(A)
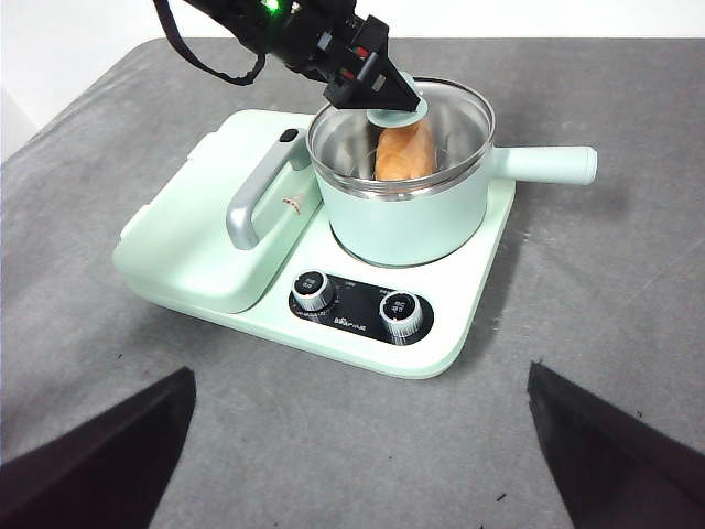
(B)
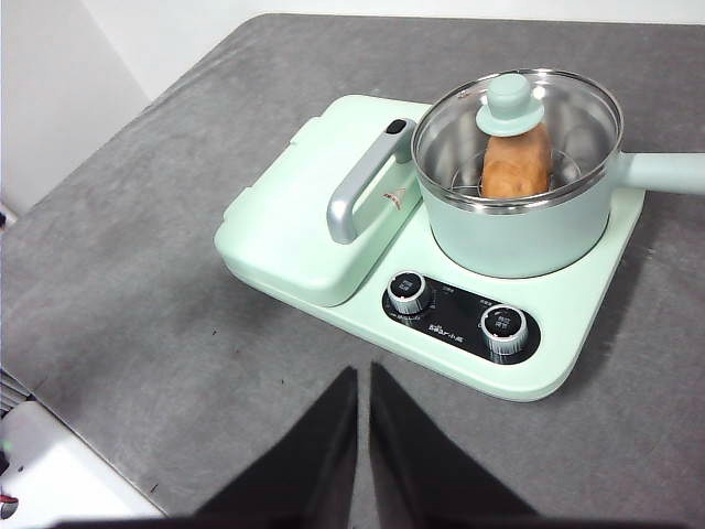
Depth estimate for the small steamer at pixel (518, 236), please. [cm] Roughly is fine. 37
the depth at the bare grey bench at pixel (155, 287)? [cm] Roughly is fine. 60
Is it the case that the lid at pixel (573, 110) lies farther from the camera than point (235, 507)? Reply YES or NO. YES
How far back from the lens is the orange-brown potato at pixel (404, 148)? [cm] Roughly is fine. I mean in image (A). 41
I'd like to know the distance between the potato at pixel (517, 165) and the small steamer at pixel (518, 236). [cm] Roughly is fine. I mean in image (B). 5
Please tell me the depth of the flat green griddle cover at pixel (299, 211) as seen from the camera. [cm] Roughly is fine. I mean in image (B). 49
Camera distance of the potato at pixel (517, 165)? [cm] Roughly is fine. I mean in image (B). 38
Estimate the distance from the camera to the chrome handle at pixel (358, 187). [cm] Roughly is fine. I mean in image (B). 43
